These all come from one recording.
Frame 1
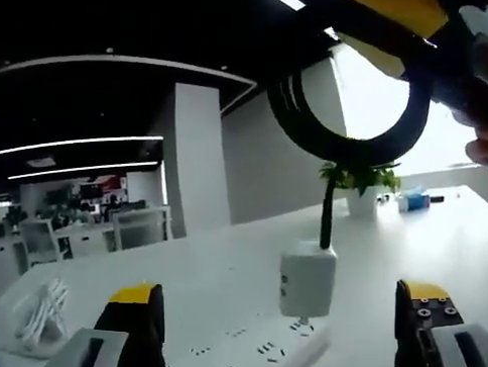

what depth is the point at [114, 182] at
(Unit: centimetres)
523.6 centimeters
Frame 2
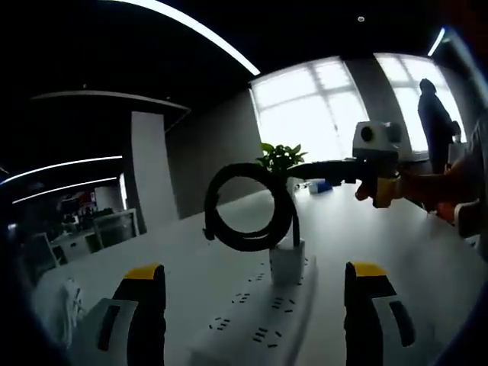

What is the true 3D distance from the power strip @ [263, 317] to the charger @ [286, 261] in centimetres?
6.6 centimeters
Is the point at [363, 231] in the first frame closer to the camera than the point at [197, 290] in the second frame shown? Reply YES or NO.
NO
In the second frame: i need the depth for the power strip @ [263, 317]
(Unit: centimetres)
12.0 centimeters
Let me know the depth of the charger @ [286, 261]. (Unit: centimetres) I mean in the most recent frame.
15.8 centimeters
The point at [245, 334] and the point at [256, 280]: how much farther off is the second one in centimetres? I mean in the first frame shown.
20.7 centimeters
